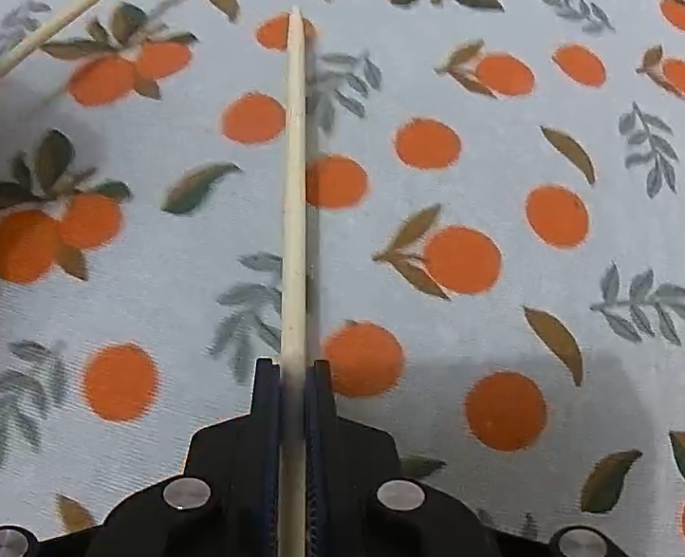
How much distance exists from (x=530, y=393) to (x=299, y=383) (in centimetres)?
6.0

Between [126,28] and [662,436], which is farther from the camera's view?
[126,28]

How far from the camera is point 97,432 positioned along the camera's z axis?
13.6 centimetres

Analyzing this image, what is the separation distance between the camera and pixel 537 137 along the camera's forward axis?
18.0cm

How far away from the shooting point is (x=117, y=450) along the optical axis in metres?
0.14

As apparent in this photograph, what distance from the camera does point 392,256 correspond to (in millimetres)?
160

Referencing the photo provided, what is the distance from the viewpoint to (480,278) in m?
0.16

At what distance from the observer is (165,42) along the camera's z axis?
194 millimetres

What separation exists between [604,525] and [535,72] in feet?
0.49

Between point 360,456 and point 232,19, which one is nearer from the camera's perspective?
point 360,456

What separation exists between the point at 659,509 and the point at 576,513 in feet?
0.08

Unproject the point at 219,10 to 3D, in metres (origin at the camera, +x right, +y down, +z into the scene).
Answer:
(-0.046, -0.101, 0.202)

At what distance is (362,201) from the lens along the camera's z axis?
0.17m

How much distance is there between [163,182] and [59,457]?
8.6cm

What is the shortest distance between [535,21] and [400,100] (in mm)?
74

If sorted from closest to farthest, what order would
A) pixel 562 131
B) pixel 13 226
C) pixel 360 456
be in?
pixel 360 456
pixel 13 226
pixel 562 131

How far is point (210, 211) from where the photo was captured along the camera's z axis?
164 millimetres

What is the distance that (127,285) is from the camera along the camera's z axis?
6.04 inches

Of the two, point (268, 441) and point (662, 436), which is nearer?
point (268, 441)

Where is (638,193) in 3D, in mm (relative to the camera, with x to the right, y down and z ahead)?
(97, -26, 172)

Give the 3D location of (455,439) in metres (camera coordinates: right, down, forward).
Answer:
(0.028, 0.040, 0.139)

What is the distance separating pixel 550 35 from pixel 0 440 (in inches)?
9.06

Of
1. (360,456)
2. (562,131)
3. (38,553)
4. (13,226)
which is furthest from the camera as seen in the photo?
(562,131)
